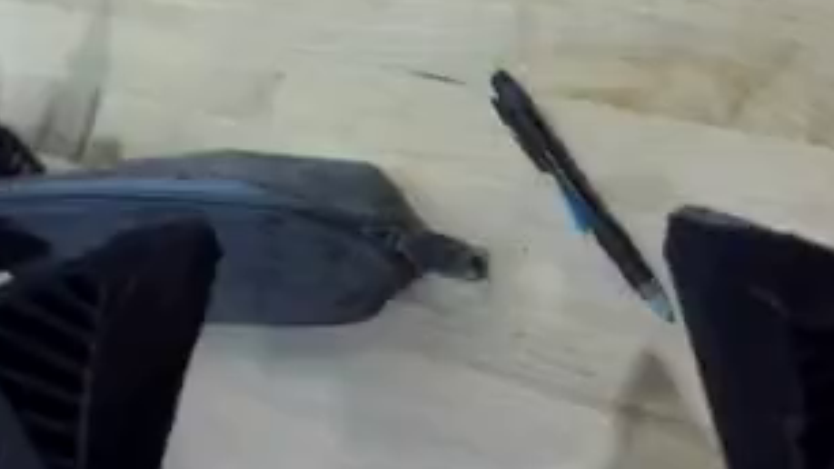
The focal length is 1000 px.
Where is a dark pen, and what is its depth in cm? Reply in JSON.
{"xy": [516, 110], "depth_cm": 48.3}
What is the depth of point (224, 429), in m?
0.503
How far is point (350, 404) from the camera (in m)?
0.482
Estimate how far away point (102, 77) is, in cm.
59.7
